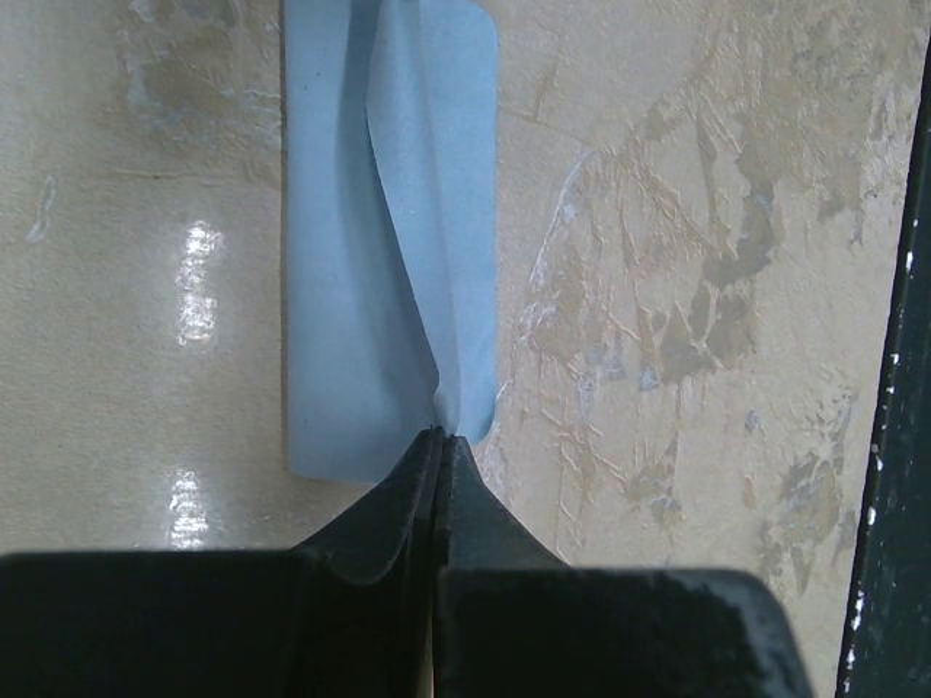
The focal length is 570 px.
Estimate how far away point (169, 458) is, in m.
0.159
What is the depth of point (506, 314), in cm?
18.8
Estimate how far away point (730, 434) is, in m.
0.225
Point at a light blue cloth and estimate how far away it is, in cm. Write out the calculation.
Pixel: (389, 79)
Opposite edges: (287, 240), (493, 240)
Size in pixels = 493 - 287 = 206 px
Real size ≈ 6.3 cm
Depth = focal length · real size / size in pixels = 570 · 6.3 / 206 = 17.4 cm
